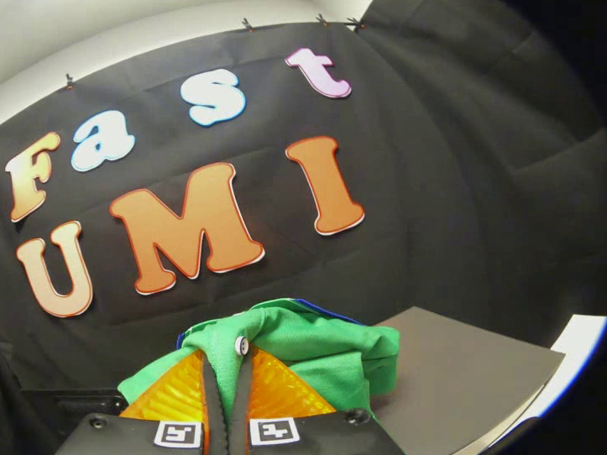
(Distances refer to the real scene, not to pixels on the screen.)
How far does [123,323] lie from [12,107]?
5.384 feet

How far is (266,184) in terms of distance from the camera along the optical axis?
80.4 centimetres

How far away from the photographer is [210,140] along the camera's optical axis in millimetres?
789

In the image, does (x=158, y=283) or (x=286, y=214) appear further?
(x=286, y=214)

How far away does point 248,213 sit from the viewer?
30.38 inches

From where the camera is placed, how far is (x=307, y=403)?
3.30 inches

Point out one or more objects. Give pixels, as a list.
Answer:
- flat grey panel [463,384]
- green garment [307,342]

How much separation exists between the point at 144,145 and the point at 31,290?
2.345 ft

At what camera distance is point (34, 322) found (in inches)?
21.20

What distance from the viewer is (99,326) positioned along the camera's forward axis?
1.984ft

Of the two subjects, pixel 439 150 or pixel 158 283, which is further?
pixel 439 150

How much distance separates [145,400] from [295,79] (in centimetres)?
108.6

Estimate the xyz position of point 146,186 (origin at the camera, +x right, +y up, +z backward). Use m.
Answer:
(-0.462, 0.147, -0.719)

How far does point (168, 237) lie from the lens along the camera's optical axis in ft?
2.307

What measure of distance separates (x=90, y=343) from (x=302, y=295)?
2.254 feet

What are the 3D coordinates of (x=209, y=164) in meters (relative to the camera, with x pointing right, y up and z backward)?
(-0.274, 0.223, -0.774)

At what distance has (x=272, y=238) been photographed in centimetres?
77.4
